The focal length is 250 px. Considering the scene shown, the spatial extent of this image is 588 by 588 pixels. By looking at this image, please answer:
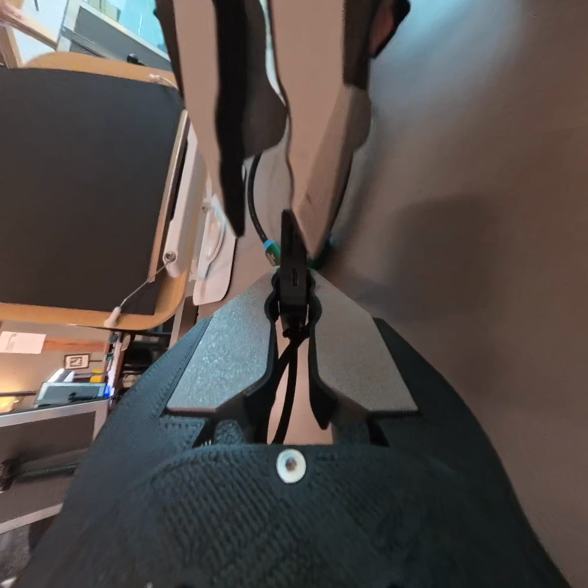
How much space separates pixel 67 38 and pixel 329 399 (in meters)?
1.065

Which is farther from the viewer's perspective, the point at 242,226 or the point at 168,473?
the point at 242,226

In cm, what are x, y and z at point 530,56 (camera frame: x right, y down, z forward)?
(11.3, -11.4, 11.8)

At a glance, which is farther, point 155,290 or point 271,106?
point 155,290

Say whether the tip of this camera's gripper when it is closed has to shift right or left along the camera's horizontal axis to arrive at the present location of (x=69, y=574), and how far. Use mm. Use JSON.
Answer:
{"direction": "left", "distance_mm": 34}

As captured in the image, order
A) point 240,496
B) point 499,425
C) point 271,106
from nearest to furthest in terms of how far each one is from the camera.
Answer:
point 240,496
point 499,425
point 271,106

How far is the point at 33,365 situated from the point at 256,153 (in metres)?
5.857

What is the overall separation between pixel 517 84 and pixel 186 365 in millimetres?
194

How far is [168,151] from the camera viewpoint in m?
0.291

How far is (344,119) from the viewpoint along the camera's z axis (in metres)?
0.081

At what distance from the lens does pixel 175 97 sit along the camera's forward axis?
30.7 cm

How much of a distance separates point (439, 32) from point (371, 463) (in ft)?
0.805

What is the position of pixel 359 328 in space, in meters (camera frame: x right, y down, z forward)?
(0.024, 0.012, 0.090)

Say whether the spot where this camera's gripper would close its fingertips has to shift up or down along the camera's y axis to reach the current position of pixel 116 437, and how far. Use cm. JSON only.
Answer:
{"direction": "down", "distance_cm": 4.8}

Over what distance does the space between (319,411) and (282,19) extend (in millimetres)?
122

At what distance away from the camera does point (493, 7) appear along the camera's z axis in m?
0.136

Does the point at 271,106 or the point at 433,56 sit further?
the point at 433,56

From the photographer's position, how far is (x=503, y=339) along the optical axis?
0.352ft

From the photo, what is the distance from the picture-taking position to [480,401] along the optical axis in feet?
0.359

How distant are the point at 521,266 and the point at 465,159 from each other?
66 mm

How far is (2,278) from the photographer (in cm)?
24.7

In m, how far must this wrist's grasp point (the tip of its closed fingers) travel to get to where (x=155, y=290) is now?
0.181

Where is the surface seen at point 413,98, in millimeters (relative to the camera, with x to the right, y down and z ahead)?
(81, -133, 167)

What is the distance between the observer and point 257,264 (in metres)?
0.302

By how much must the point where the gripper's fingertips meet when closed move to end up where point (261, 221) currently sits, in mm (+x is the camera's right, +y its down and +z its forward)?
(-42, -78, 164)

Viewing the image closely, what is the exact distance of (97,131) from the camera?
0.288m

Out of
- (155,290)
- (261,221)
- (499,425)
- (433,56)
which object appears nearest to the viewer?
(499,425)
